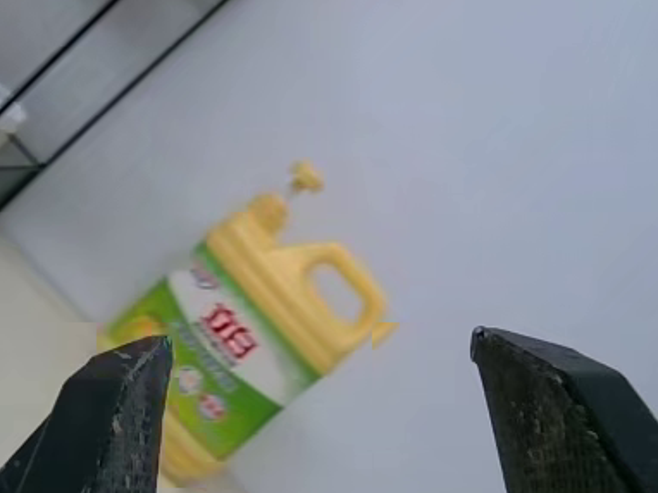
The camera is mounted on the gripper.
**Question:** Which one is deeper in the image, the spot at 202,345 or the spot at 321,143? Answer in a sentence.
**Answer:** It's the spot at 321,143.

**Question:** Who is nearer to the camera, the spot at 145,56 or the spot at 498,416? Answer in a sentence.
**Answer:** The spot at 498,416 is closest.

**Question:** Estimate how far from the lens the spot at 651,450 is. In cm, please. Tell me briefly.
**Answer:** Roughly 7.0 centimeters.

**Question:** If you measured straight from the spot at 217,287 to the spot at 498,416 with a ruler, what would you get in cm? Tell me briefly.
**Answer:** Around 42.2 centimeters.

